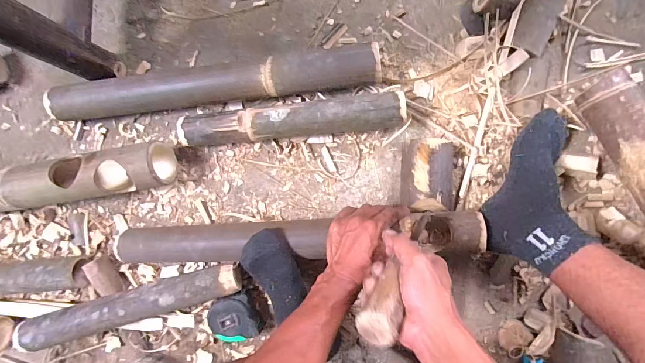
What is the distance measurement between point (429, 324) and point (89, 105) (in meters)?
0.59

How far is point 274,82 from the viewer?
21.05 inches

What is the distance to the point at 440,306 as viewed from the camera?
32.3 cm

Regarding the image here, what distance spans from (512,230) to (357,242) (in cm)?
21.3

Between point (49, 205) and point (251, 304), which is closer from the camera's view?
point (251, 304)

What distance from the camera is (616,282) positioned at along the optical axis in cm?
37.1

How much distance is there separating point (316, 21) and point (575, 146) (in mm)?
477

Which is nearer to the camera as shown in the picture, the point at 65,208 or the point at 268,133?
the point at 268,133

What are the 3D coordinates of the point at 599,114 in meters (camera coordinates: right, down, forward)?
(0.410, -0.099, 0.498)

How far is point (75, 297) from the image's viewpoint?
63.4 cm

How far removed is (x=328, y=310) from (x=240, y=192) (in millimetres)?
291

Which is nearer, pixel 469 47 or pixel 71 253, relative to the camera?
pixel 469 47

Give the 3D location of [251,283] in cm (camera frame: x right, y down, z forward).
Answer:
(-12.1, 17.6, 58.0)

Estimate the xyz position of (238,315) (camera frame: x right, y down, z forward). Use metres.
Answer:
(-0.139, 0.222, 0.557)

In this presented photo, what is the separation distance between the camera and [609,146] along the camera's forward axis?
0.50 metres

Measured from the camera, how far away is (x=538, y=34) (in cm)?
53.1

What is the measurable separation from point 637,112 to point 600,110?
0.04m

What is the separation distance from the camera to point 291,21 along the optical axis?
59.8 centimetres

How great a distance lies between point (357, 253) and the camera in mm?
435

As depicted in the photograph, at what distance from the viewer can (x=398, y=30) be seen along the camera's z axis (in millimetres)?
576

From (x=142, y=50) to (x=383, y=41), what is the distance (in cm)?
45.0
